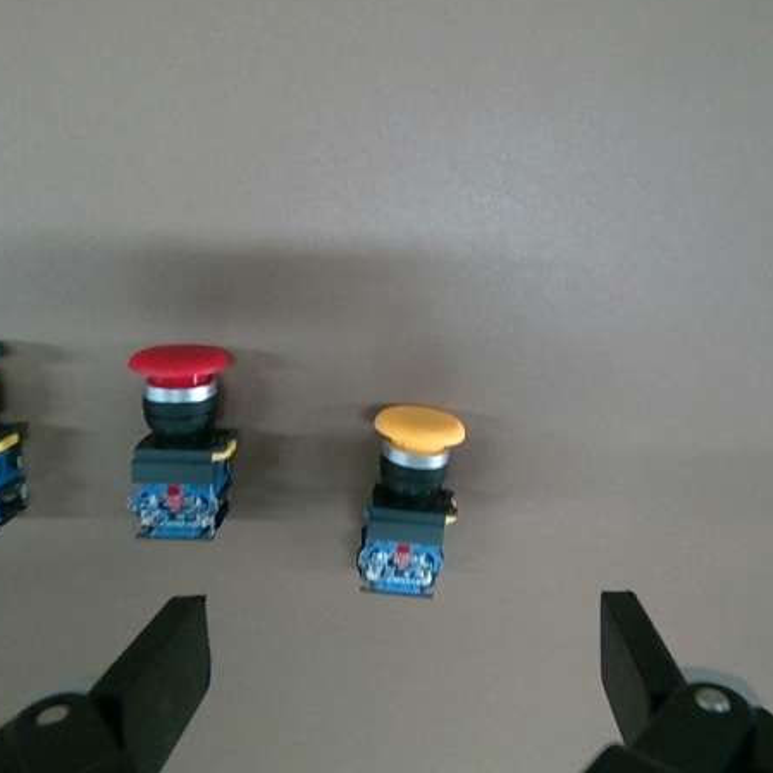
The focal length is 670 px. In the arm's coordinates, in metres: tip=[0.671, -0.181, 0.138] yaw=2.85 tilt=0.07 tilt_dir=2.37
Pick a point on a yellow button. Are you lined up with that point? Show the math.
Yellow button: pixel (412, 501)
Spot straight below the gripper: (402, 462)
Offset right in the image ≈ 0.004 m
Offset up in the image ≈ -0.019 m
Image right, in the arm's axes = (cos(yaw), sin(yaw)) = (cos(2.85), sin(2.85)) = (-0.958, 0.287)
Image up, in the arm's axes = (-sin(yaw), cos(yaw)) = (-0.287, -0.958)
Move = offset right · image right + offset up · image up = 0.004 · (-0.958, 0.287) + (-0.019) · (-0.287, -0.958) = (0.002, 0.019) m
New position = tip + move = (0.671, -0.181) + (0.002, 0.019) = (0.673, -0.162) m
Length of the move = √(0.002² + 0.019²) = 0.019 m
Lined up (within 0.02 m)? 0.019 < 0.02, so yes
